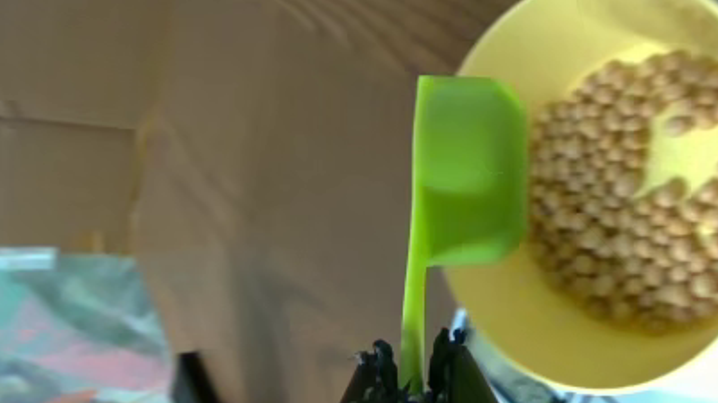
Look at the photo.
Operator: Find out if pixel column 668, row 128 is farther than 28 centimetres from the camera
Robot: No
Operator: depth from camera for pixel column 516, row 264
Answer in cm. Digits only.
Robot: 21.0
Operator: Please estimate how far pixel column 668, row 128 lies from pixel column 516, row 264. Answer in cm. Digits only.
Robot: 7.0
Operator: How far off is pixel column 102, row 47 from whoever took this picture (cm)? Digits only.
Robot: 82.8
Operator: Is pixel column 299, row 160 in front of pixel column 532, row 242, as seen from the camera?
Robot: No
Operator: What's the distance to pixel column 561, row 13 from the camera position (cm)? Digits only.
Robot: 17.7
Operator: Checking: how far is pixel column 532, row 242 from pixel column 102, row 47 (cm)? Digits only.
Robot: 77.8
